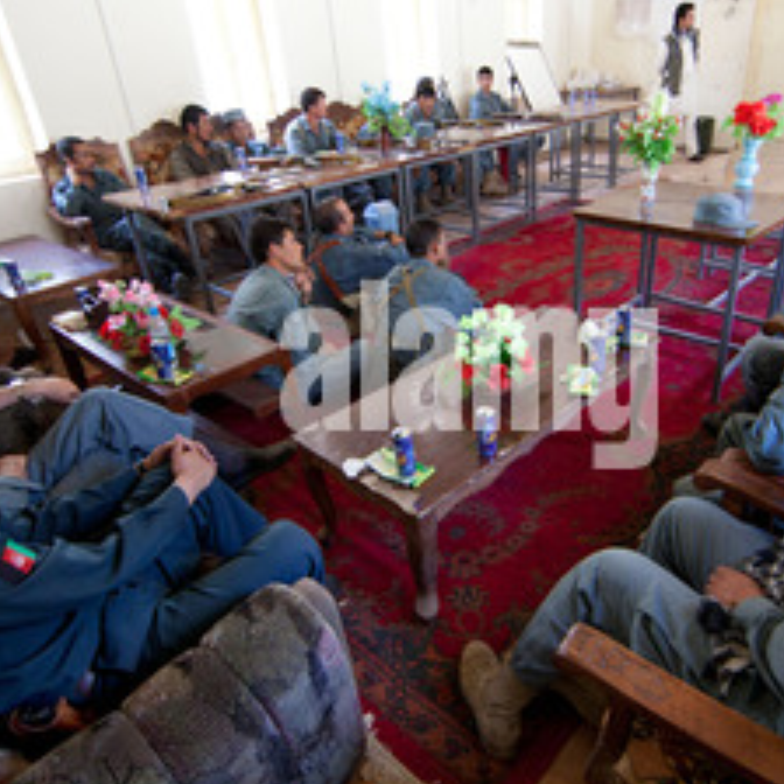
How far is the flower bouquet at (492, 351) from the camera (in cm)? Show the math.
Opposite edges: (502, 303), (502, 389)
Physical size ≈ 28.2 cm
Apparent size = 389 - 303 = 86 px
Focal length ≈ 610 px
Distance from the camera = focal length * physical size / apparent size = 610 * 28.2 / 86 = 200.0 cm
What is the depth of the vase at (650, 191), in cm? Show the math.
Opposite edges: (652, 164), (645, 211)
Physical size ≈ 26.0 cm
Apparent size = sqrt((652 - 645)^2 + (211 - 164)^2) = 48 px
Distance from the camera = focal length * physical size / apparent size = 610 * 26.0 / 48 = 330.4 cm
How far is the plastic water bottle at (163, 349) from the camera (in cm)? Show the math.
Opposite edges: (158, 307), (168, 382)
Physical size ≈ 30.3 cm
Apparent size = sqrt((168 - 158)^2 + (382 - 307)^2) = 76 px
Distance from the camera = focal length * physical size / apparent size = 610 * 30.3 / 76 = 243.2 cm
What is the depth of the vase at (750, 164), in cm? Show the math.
Opposite edges: (752, 137), (743, 192)
Physical size ≈ 30.2 cm
Apparent size = sqrt((752 - 743)^2 + (192 - 137)^2) = 56 px
Distance from the camera = focal length * physical size / apparent size = 610 * 30.2 / 56 = 329.0 cm
